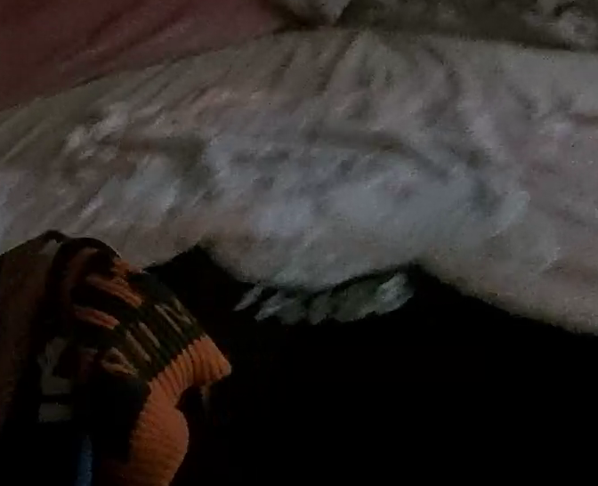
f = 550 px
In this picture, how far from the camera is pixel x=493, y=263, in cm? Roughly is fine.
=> 35 centimetres
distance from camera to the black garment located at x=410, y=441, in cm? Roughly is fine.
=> 23 centimetres
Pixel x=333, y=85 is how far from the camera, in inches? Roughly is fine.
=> 26 inches
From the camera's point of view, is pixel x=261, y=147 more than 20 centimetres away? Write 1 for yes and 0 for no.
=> 1
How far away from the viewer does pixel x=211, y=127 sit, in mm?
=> 524 millimetres
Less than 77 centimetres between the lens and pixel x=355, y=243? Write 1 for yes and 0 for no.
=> 1
